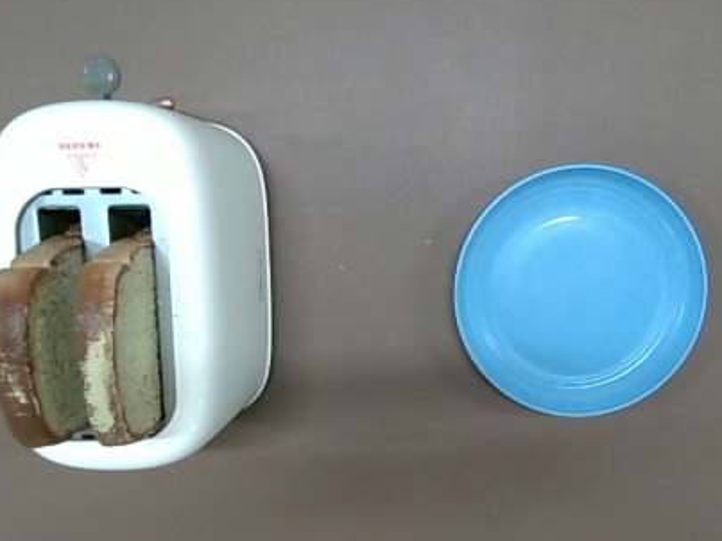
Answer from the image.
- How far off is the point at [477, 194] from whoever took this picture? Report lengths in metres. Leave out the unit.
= 0.557
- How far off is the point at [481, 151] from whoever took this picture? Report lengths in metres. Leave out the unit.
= 0.554
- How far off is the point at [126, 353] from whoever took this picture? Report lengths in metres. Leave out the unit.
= 0.372
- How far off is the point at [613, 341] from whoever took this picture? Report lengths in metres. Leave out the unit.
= 0.548
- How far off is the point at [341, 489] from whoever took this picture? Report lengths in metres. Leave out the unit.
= 0.586
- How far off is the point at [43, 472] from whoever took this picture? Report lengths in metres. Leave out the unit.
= 0.609
